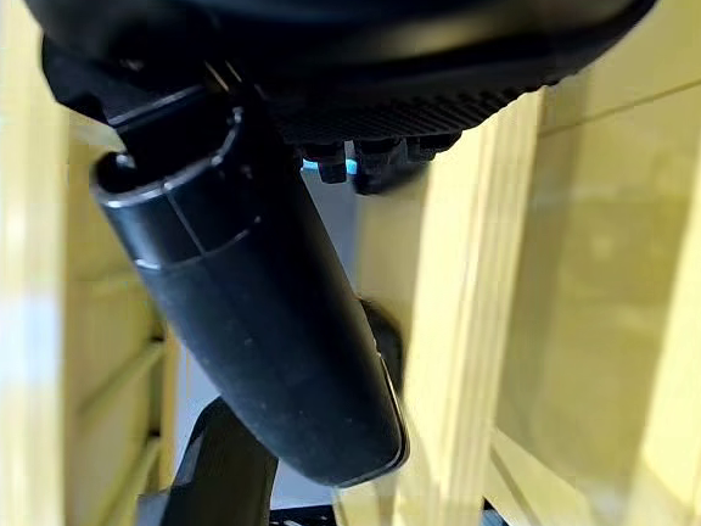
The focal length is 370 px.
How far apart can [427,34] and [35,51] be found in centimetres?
22.7

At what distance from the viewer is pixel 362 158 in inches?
5.02

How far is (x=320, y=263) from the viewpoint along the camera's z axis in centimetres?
6.3

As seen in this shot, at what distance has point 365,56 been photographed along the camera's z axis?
5.6cm

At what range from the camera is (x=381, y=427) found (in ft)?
0.260

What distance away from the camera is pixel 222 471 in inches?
7.63

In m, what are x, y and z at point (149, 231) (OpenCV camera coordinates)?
(-0.028, -0.004, 0.051)

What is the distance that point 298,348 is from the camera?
0.204 ft

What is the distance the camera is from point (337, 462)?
0.077 meters

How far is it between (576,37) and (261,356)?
7.1 centimetres

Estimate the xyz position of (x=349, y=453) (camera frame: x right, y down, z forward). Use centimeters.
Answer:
(0.0, 4.0, 7.7)

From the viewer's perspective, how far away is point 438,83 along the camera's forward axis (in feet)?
0.208

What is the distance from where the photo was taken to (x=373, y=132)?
3.46 inches

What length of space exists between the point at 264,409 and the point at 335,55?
0.201ft

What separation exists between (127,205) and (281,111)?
0.117 ft

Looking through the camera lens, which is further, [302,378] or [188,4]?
[302,378]

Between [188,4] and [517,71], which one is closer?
[188,4]

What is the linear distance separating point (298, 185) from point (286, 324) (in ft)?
0.076

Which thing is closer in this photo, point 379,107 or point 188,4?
point 188,4

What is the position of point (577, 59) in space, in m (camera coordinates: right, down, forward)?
(0.038, -0.034, 0.063)

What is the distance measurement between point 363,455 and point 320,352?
0.031 meters
